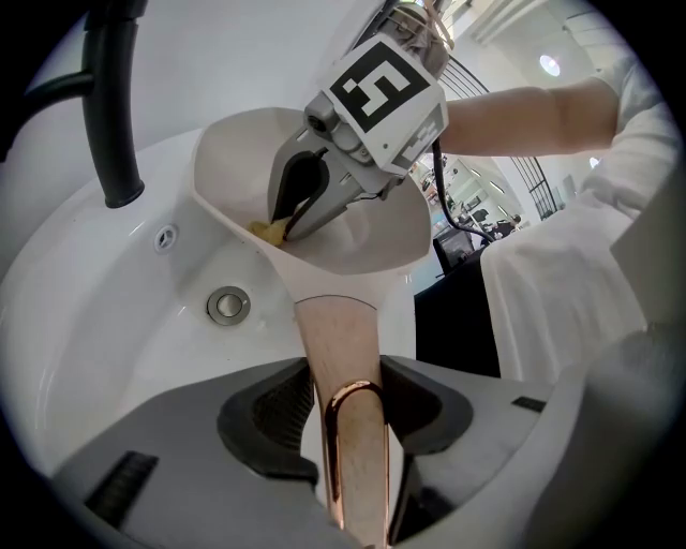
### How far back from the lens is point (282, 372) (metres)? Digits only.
0.066

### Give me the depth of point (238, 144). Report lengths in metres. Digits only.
0.152

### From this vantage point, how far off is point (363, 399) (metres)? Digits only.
0.070

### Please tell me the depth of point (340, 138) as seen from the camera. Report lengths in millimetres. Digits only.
108

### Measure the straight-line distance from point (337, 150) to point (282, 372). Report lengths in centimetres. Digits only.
16.8

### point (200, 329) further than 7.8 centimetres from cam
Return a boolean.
true

